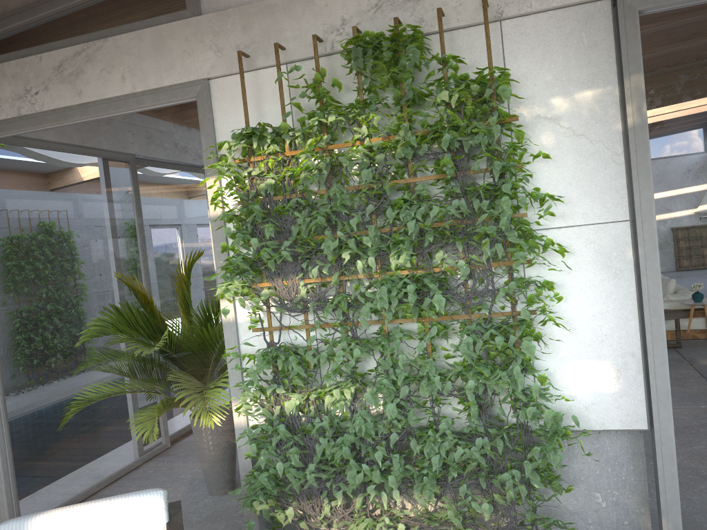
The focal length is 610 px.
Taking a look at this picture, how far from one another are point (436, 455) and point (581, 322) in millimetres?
906

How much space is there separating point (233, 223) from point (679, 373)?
221cm

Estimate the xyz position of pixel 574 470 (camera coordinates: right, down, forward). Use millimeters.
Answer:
(1048, 976, 2909)

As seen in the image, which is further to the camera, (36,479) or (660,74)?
(36,479)

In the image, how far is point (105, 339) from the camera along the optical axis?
3580 millimetres

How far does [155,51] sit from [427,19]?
1.47 meters

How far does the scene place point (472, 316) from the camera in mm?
2784

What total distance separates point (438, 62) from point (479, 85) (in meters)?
0.25

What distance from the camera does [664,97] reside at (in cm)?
264

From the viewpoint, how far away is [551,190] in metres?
2.78

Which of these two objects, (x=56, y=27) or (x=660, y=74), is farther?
(x=56, y=27)

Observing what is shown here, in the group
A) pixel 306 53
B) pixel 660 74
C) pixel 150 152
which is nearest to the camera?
pixel 660 74

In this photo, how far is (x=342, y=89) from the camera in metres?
2.96

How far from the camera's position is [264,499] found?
3109 millimetres

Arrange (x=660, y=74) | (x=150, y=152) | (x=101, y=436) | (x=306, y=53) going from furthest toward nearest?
(x=101, y=436), (x=150, y=152), (x=306, y=53), (x=660, y=74)

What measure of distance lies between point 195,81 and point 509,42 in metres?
1.61

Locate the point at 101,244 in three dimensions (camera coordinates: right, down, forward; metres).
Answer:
(-1.46, -0.12, 3.54)

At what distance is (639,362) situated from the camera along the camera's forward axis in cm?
272

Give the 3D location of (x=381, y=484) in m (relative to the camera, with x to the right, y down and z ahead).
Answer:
(0.13, 1.05, 2.93)

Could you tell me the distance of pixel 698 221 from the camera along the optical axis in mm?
2636

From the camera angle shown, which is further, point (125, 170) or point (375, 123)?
point (125, 170)

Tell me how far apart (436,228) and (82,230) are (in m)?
2.10

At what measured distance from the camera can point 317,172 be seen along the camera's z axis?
2930mm
